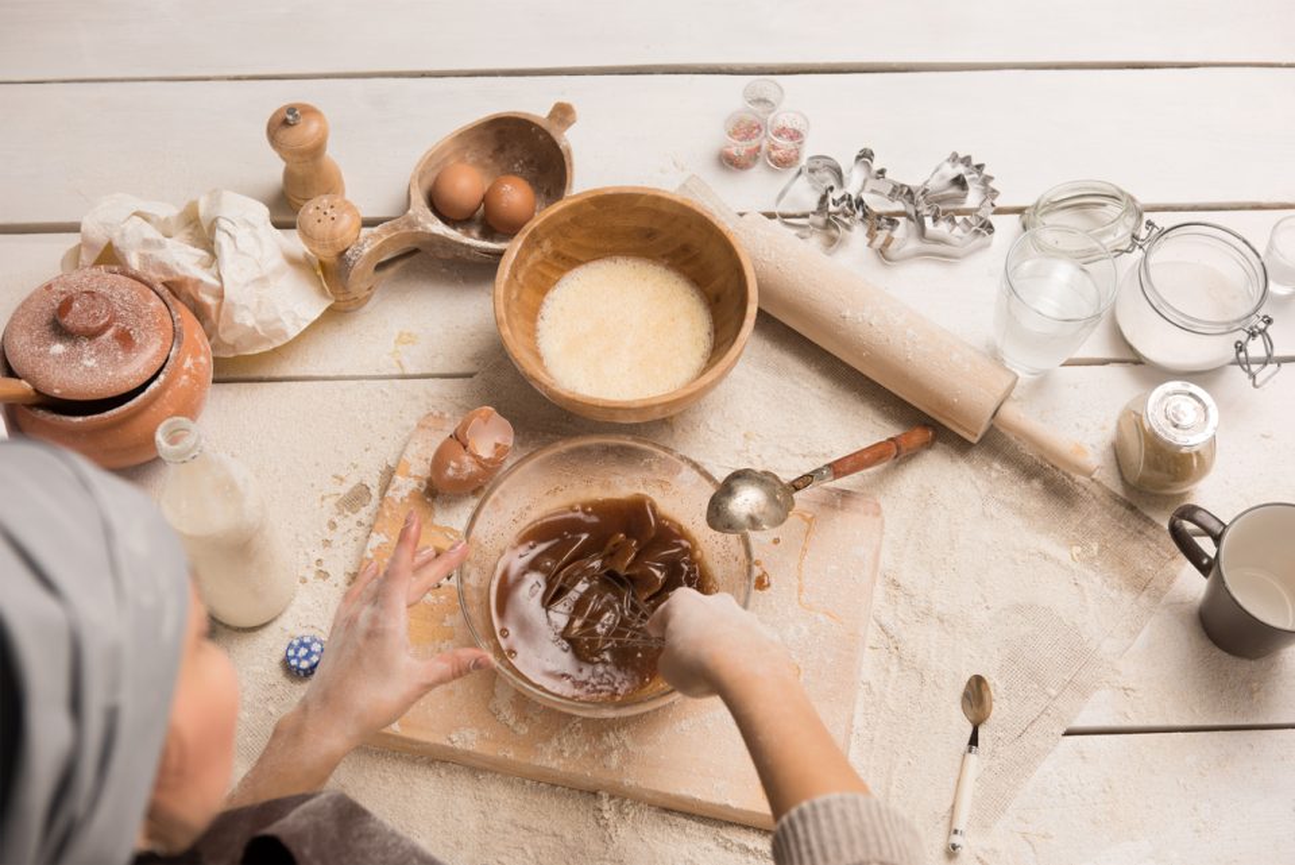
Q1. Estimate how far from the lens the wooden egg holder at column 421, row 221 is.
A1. The wooden egg holder at column 421, row 221 sits about 1.47m away.

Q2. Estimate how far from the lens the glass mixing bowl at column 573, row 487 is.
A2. The glass mixing bowl at column 573, row 487 sits about 1.36m away.

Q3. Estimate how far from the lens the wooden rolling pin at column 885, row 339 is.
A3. The wooden rolling pin at column 885, row 339 sits about 1.42m away.

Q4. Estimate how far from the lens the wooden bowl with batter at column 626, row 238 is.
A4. The wooden bowl with batter at column 626, row 238 sits about 1.45m away.

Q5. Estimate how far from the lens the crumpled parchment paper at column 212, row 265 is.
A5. The crumpled parchment paper at column 212, row 265 sits about 1.43m away.

